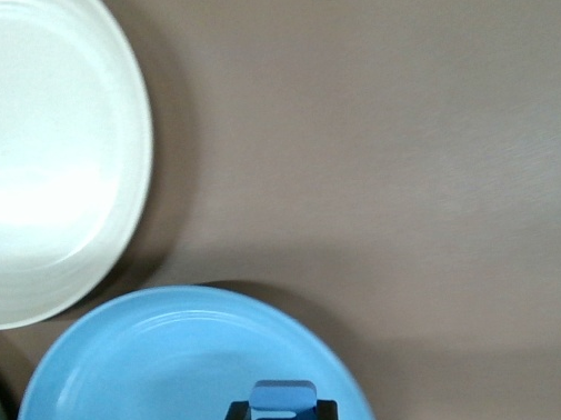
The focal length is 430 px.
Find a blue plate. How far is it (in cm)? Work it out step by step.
Pixel: (139, 381)
Endpoints: (19, 411), (336, 357)
Apparent size = sqrt((336 - 19)^2 + (411 - 357)^2) = 322 px
Real size ≈ 17.8 cm
Distance from the camera = focal length * real size / apparent size = 430 * 17.8 / 322 = 23.8 cm
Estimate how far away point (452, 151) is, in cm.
22.2
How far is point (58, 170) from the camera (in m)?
0.240
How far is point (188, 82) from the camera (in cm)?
23.1
